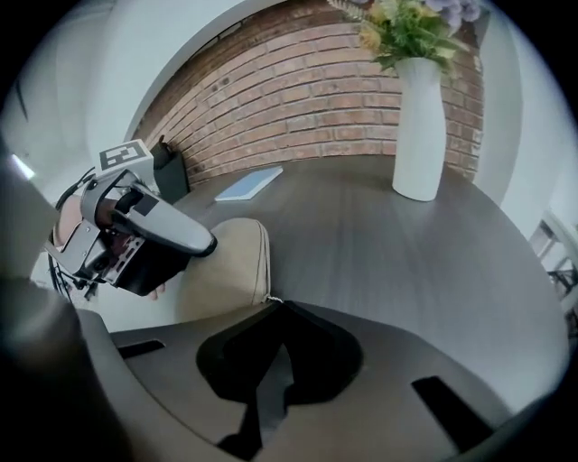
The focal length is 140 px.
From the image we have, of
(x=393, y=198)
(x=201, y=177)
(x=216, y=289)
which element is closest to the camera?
(x=216, y=289)

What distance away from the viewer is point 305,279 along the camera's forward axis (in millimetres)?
138

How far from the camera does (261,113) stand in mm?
446

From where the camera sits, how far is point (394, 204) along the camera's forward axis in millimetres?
194

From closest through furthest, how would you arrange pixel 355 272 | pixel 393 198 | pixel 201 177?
pixel 355 272 < pixel 393 198 < pixel 201 177

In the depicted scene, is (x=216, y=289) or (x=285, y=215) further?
(x=285, y=215)

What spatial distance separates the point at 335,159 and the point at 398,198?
1.078 ft

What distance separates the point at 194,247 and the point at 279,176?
0.382 metres

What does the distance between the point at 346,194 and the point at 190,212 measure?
44.1 centimetres

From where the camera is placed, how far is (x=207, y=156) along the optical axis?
0.658 m

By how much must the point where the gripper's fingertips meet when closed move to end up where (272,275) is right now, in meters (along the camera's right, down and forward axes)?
(-0.009, -0.007, 0.044)

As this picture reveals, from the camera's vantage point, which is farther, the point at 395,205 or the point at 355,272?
the point at 395,205

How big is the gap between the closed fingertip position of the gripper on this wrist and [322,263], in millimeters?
68

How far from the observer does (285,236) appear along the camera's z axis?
195 millimetres

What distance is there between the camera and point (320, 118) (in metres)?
0.408

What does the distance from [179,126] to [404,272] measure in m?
1.110

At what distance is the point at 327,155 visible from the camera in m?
0.496

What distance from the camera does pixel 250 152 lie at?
0.585m

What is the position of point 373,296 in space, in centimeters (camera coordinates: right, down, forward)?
(8.0, 5.6, 10.6)

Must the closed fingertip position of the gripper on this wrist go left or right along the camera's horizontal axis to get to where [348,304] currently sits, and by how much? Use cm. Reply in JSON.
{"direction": "right", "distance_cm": 6.2}

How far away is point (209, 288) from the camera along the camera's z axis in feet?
0.329

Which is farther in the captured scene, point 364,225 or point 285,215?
point 285,215

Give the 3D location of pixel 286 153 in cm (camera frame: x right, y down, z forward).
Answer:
(0.3, -35.8, 54.3)

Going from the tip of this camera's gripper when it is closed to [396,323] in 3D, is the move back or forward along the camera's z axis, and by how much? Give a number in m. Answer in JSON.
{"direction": "back", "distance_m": 0.024}

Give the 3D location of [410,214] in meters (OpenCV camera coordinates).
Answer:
(0.194, -0.033, 0.168)

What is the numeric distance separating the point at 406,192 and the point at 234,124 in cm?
70.1

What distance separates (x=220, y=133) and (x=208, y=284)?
0.751 metres
